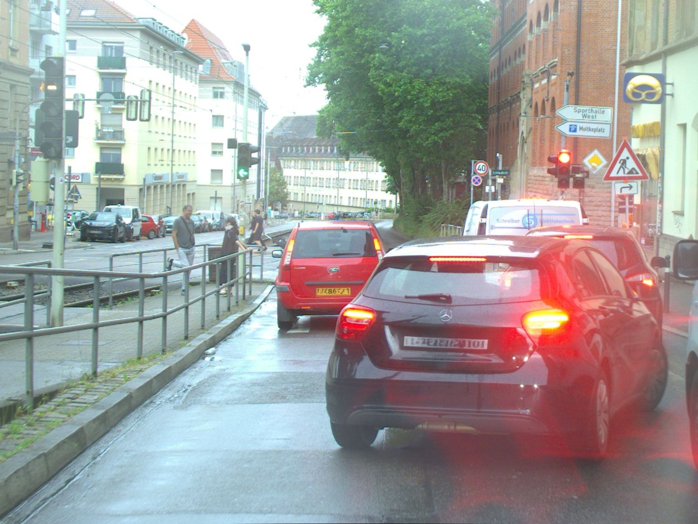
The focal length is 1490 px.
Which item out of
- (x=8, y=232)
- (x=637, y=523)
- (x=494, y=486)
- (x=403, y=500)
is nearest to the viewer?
(x=637, y=523)

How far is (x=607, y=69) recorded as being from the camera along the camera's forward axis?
59.3 metres

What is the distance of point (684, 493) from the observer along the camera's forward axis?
8.50 meters

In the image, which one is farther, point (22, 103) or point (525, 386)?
point (22, 103)

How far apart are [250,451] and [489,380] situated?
1821 millimetres

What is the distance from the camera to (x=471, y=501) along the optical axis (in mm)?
8793

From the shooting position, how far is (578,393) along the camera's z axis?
29.1 ft

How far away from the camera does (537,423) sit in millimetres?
8917

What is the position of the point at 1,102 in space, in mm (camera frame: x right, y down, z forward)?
(-14650, -6681, 63099)

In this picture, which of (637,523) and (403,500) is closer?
(637,523)

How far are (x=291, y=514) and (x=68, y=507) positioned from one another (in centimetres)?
123

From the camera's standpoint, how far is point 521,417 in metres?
8.89

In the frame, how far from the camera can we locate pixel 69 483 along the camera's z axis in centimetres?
859

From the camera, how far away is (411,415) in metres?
9.14

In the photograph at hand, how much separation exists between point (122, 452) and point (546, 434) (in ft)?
9.23

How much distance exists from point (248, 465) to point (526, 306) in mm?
1996

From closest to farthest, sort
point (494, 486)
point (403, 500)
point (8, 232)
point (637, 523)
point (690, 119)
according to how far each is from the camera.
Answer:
point (637, 523) → point (403, 500) → point (494, 486) → point (690, 119) → point (8, 232)

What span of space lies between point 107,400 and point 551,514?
13.8ft

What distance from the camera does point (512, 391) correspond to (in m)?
8.86

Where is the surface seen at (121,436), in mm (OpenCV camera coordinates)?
(-1588, 1210, 10447)

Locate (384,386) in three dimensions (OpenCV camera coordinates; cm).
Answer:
(22, 76, 918)

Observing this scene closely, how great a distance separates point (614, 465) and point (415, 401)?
4.23 feet
